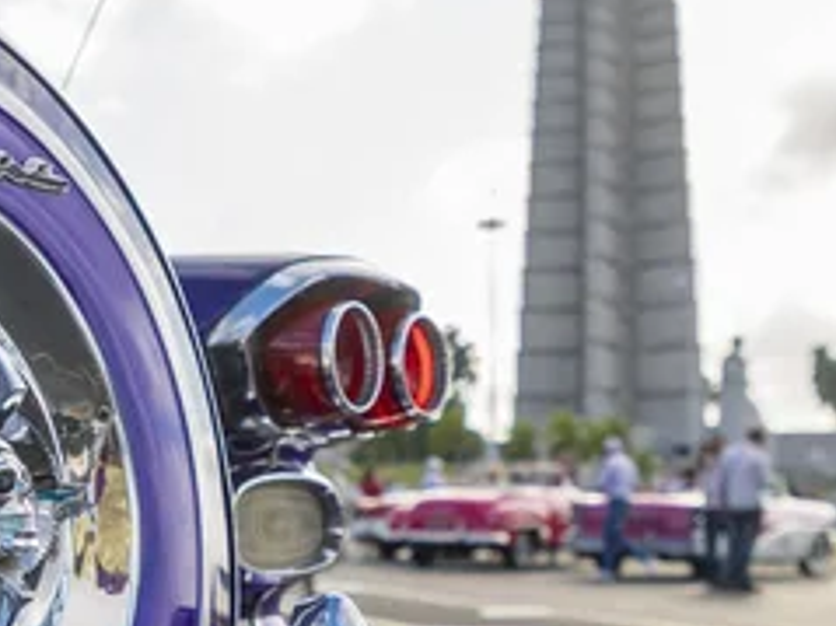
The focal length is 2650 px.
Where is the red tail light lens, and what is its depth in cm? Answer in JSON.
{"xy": [323, 365], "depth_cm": 253.8}
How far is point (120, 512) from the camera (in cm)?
223.0
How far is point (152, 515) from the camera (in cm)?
224.9
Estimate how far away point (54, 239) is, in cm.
220.8
